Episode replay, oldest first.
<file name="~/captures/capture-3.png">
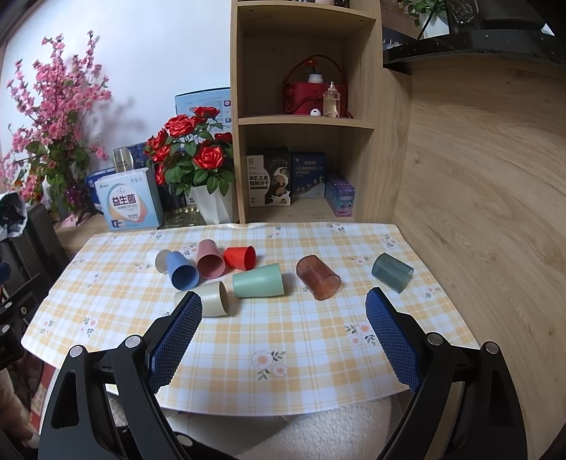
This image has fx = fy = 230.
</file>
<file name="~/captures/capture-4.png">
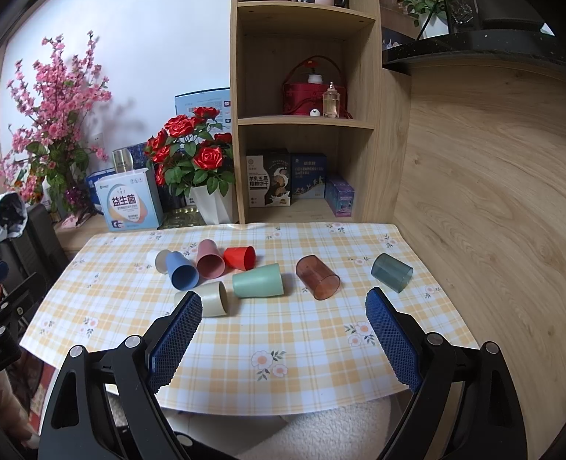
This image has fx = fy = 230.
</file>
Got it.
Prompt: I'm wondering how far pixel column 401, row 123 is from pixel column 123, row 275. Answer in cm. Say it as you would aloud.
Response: ninety-eight centimetres

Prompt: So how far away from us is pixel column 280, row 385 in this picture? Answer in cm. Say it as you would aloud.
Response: thirty-two centimetres

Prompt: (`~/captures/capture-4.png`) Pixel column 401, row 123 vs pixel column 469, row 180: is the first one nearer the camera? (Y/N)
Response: N

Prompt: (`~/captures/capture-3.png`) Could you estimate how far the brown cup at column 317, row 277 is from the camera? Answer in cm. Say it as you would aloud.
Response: forty-seven centimetres

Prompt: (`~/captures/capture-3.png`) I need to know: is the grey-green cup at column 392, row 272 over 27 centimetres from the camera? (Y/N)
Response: Y

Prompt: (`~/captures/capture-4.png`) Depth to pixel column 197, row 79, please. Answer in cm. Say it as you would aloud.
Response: seventy-nine centimetres

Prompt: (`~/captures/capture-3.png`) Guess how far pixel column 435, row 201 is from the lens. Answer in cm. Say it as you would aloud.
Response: fifty-three centimetres

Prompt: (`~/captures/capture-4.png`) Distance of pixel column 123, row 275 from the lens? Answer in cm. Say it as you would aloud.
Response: fifty-four centimetres

